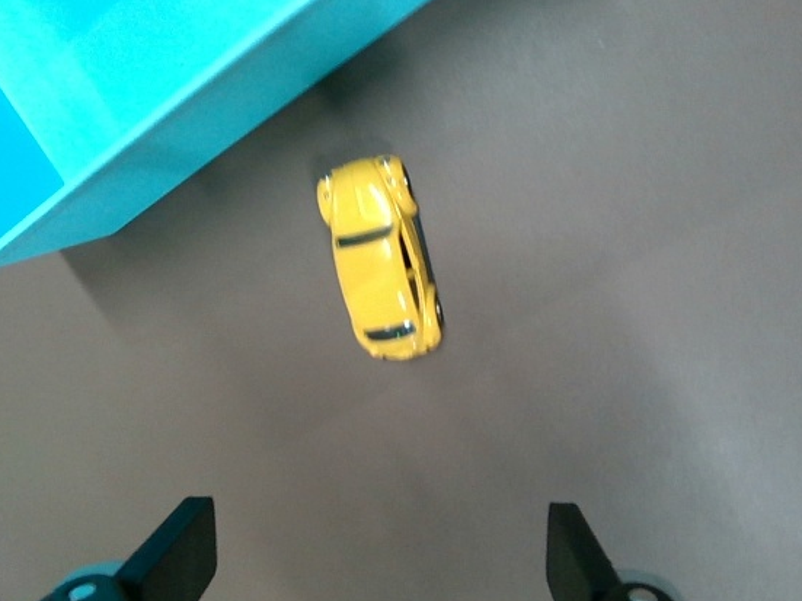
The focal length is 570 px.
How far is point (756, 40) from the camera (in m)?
0.253
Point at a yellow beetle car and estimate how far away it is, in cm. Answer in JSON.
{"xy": [370, 208], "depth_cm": 27.8}
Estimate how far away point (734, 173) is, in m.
0.269
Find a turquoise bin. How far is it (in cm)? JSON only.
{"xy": [101, 82], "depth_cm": 31.1}
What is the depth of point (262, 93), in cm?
25.4
